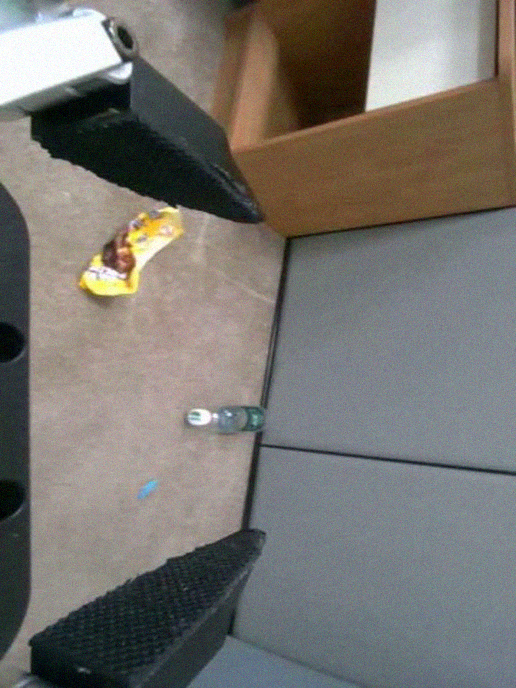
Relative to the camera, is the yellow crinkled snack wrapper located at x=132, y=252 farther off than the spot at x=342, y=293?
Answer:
no
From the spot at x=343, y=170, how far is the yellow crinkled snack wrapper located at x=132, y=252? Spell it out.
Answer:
thirty-six centimetres
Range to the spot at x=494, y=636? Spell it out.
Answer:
fifty-nine centimetres
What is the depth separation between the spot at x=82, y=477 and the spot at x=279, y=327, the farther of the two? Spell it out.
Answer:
forty-two centimetres
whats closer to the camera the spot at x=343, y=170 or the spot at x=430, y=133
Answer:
the spot at x=430, y=133
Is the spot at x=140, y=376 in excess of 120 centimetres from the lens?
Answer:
no
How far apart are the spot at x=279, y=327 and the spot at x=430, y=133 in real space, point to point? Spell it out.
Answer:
fifty centimetres
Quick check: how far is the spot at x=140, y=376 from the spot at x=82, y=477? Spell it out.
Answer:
seventeen centimetres
